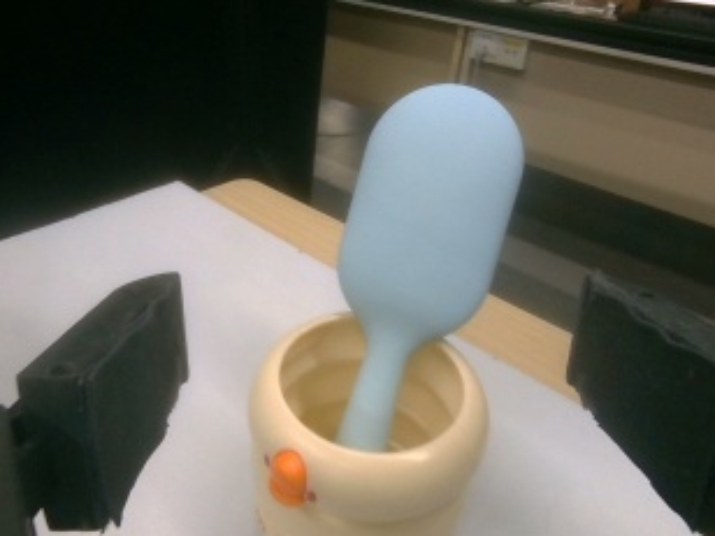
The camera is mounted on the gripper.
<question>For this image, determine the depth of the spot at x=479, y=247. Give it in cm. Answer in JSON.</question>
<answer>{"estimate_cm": 21.9}</answer>
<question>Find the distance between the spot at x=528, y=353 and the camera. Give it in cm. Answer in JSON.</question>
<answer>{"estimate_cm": 41.6}</answer>
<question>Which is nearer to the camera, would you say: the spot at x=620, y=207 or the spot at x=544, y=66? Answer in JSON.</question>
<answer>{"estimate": "spot at x=544, y=66"}</answer>
